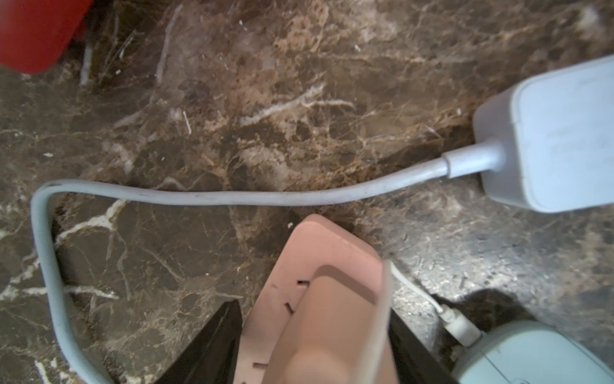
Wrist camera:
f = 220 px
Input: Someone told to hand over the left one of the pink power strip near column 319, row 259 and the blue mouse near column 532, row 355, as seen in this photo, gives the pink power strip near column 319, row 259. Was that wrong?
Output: no
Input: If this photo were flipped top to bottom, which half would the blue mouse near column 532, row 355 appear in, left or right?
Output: right
